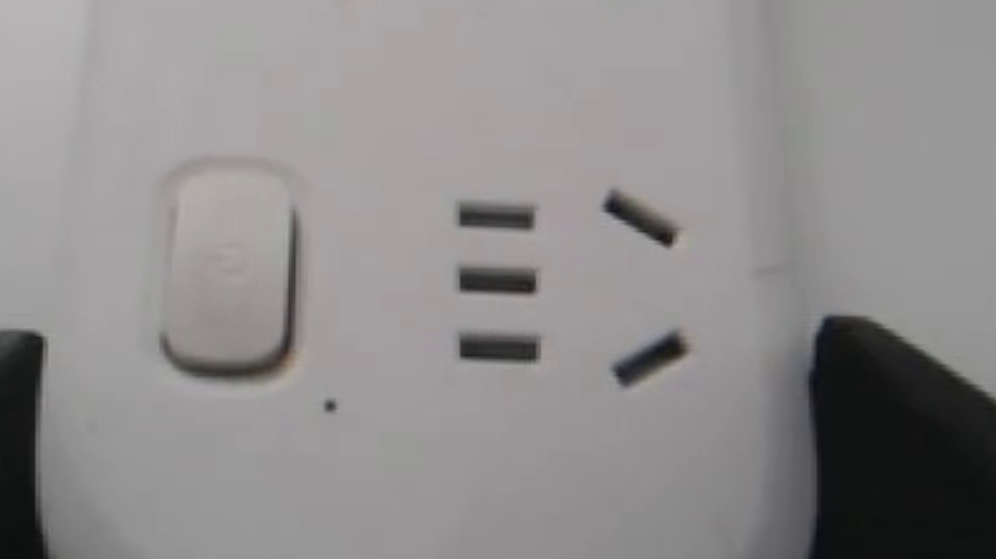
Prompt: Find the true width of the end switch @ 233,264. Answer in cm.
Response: 1.1 cm

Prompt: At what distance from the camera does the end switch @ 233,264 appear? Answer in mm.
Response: 110 mm

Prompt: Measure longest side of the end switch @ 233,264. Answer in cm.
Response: 1.8 cm

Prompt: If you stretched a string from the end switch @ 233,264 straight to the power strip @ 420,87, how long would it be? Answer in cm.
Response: 2.5 cm

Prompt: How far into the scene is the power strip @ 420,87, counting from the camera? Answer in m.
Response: 0.119 m

